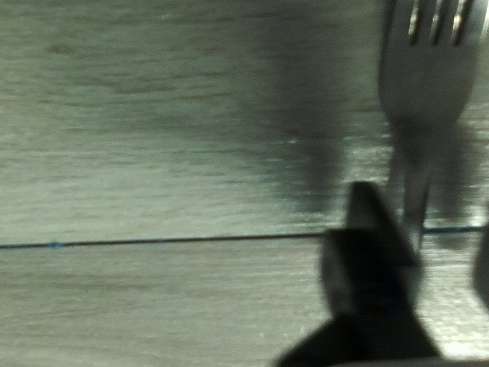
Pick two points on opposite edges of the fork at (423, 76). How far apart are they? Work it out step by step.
True size: about 2.4 cm
Edge pixels: (380, 64), (471, 90)
Size in the image = sqrt((471 - 380)^2 + (90 - 64)^2) = 95 px
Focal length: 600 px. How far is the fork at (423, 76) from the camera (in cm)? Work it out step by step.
Depth = focal length * true size / size in the image = 600 * 2.4 / 95 = 15.2 cm
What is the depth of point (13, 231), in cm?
17.0
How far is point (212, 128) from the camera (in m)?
0.158
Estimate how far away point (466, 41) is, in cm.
14.6
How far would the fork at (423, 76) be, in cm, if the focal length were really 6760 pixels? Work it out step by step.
Depth = focal length * true size / size in the image = 6760 * 2.4 / 95 = 170.8 cm
